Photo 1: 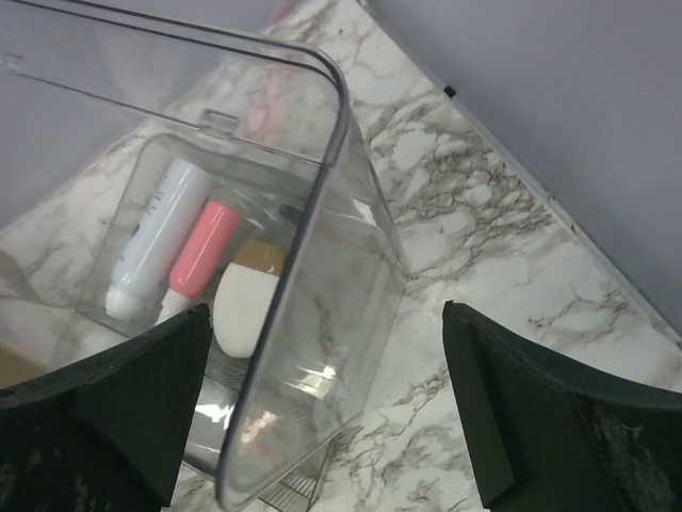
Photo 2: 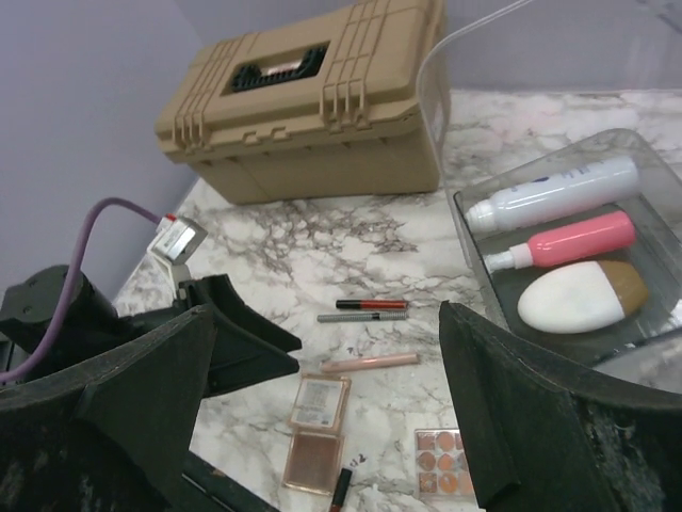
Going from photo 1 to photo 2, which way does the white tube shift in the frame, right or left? right
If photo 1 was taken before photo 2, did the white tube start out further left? yes
